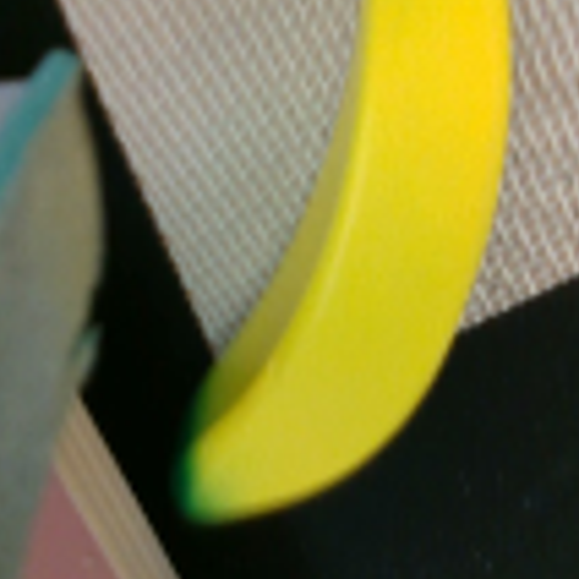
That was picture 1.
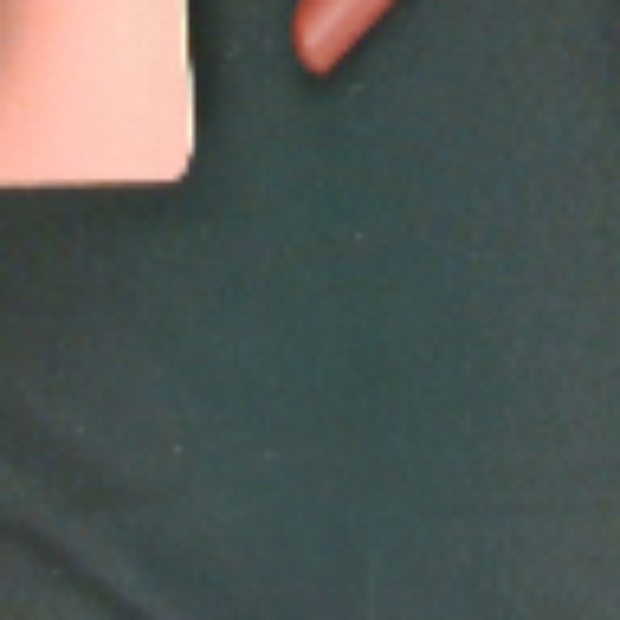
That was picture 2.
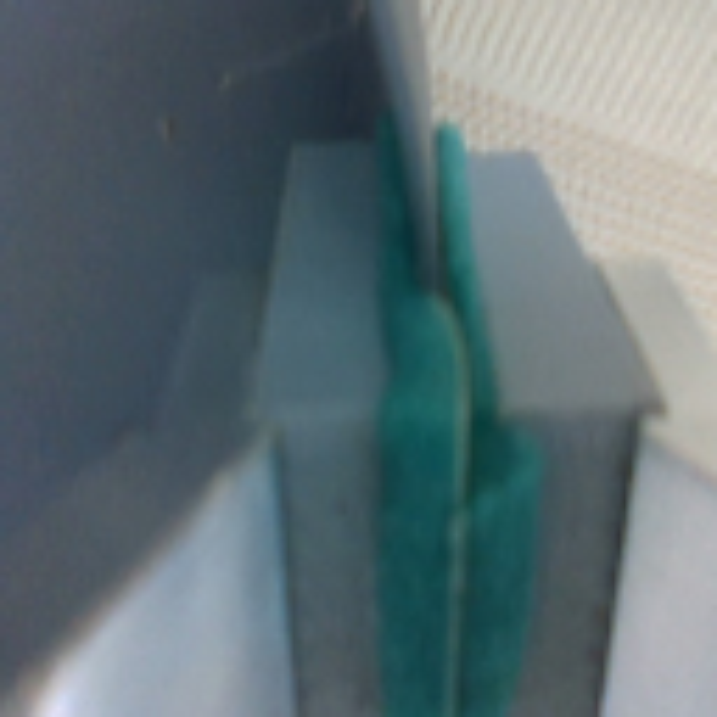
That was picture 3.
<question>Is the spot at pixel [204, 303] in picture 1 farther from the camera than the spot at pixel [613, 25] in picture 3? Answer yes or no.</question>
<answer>yes</answer>
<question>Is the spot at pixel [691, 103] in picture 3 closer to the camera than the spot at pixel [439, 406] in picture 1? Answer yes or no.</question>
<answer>yes</answer>
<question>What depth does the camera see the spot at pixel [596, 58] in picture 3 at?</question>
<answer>approximately 0.100 m</answer>
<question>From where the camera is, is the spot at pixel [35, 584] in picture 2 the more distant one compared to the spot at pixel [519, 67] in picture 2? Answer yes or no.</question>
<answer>yes</answer>
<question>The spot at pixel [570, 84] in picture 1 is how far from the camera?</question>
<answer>approximately 0.107 m</answer>
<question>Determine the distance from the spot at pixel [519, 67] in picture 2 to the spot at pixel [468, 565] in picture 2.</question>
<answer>approximately 0.170 m</answer>
